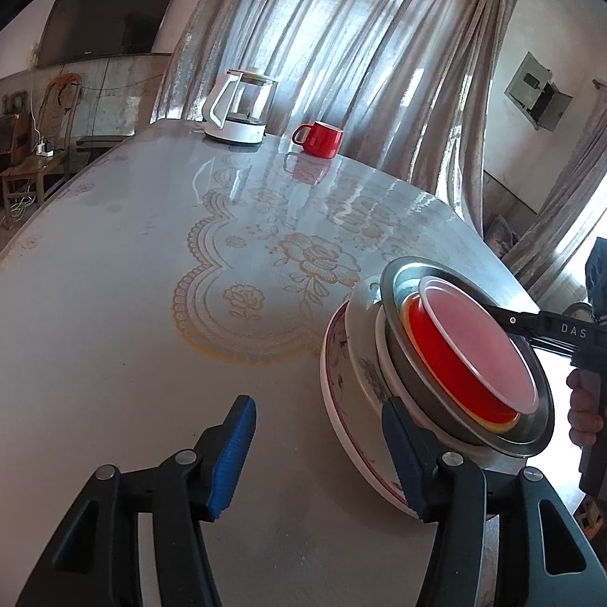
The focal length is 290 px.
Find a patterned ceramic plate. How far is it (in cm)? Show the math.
Location: (357, 427)
Edge pixels: (332, 425), (374, 412)
Span in the image = sqrt((374 - 332)^2 + (425 - 412)^2) = 44 px
Physical span: about 2.3 cm
Distance = focal length * physical span / span in the image = 290 * 2.3 / 44 = 15.2 cm
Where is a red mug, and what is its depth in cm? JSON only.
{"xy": [321, 142], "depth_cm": 60.4}
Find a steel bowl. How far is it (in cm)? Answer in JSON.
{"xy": [531, 435], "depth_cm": 13.7}
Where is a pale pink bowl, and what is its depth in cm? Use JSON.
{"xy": [469, 329], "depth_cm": 18.3}
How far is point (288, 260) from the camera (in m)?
0.277
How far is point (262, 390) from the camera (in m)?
0.173
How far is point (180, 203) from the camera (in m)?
0.278
